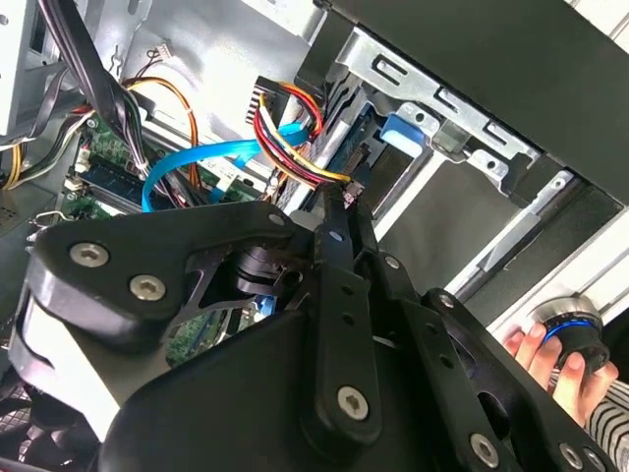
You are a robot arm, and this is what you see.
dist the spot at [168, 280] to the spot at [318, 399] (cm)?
3.5 cm
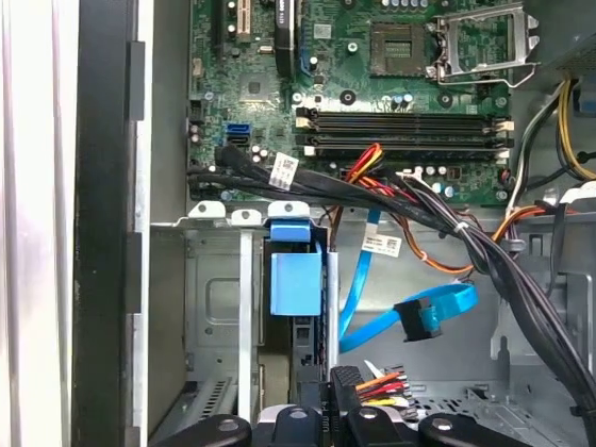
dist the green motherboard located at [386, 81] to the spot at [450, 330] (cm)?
20.1 cm
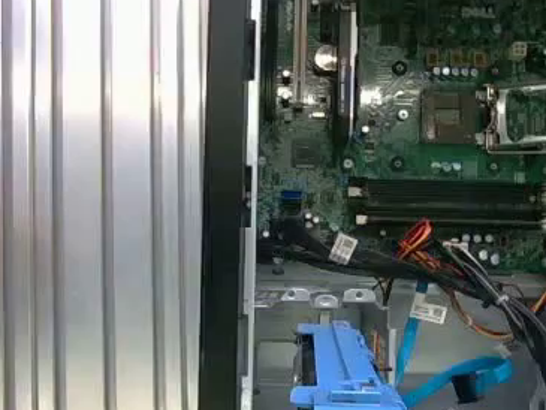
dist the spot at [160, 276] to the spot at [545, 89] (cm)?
32.9 cm
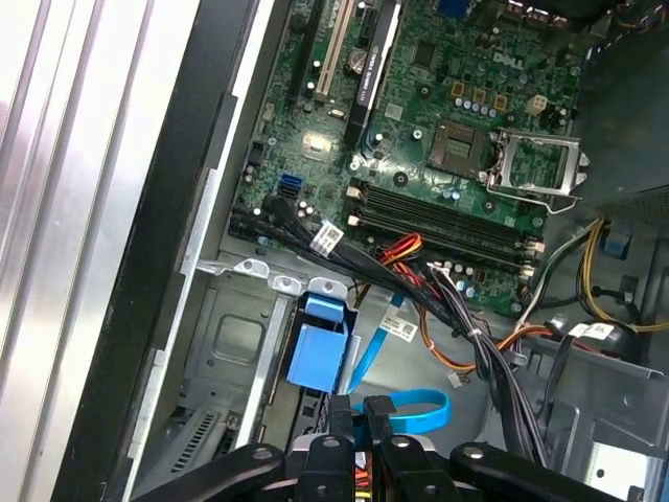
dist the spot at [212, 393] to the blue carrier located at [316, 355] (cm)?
18.2 cm
